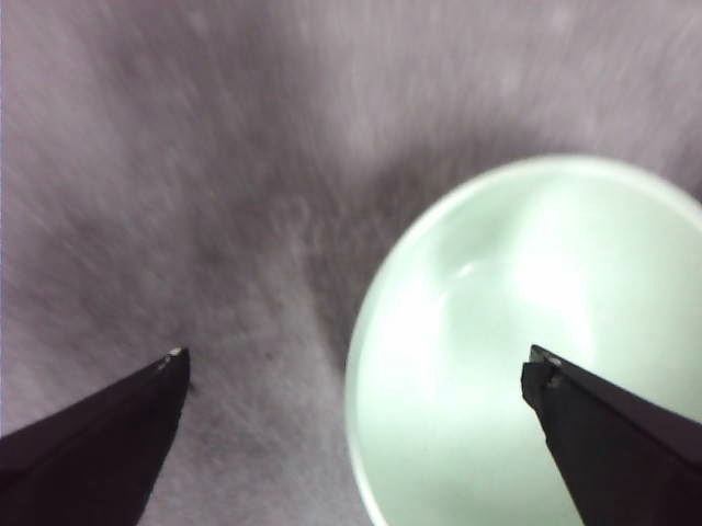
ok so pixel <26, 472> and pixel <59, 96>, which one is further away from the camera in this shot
Pixel <59, 96>
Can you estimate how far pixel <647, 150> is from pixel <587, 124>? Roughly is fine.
Around 0.03 m
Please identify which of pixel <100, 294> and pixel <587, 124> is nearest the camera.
Pixel <100, 294>
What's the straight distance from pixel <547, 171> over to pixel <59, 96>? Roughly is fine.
Around 0.17 m
